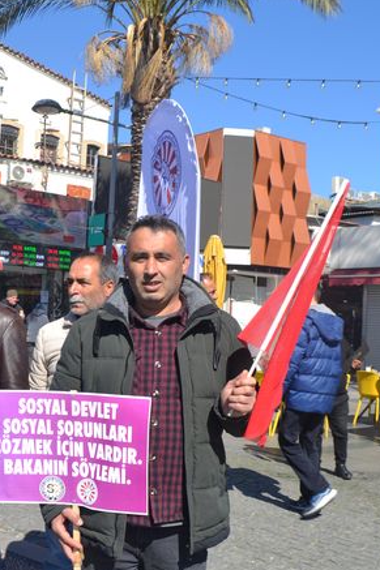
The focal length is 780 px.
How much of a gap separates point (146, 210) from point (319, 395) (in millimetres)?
3147

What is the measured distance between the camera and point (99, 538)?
8.64ft

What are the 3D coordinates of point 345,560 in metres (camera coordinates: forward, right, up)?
(5.61, 1.13, -2.01)

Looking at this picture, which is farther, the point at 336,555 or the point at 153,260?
the point at 336,555

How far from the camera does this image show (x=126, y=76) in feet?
39.3

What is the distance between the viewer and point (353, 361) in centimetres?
1107

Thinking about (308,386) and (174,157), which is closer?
(174,157)

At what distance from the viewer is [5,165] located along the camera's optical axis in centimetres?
2352

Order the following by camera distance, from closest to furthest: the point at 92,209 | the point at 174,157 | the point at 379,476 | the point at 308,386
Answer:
the point at 174,157, the point at 308,386, the point at 379,476, the point at 92,209

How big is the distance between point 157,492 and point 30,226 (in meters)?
19.4

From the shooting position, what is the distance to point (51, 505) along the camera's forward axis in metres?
2.77

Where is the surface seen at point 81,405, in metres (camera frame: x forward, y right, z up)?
(2.71, -0.38, -0.43)

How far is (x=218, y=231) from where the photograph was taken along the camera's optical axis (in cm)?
2465

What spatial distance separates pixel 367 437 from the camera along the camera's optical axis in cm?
1174

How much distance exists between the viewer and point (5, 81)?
27857 millimetres

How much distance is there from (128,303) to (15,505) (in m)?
4.74

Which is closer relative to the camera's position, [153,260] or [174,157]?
[153,260]

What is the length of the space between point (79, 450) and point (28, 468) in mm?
218

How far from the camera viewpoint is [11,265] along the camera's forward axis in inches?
842

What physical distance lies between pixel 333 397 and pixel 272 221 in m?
19.0

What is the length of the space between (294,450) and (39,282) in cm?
1661

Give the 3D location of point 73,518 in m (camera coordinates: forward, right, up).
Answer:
(2.70, -0.41, -0.83)

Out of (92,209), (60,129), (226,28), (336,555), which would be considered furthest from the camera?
(60,129)
